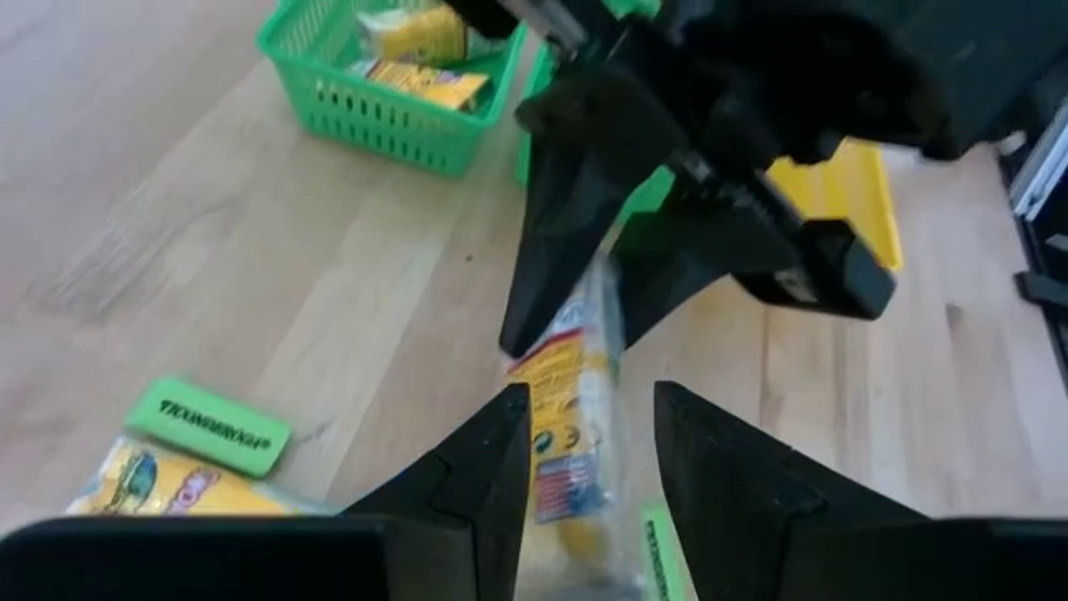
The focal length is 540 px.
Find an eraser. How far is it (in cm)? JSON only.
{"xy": [184, 414], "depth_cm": 20.5}
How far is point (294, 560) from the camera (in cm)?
3.6
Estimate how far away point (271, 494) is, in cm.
19.5
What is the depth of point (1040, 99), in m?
0.116
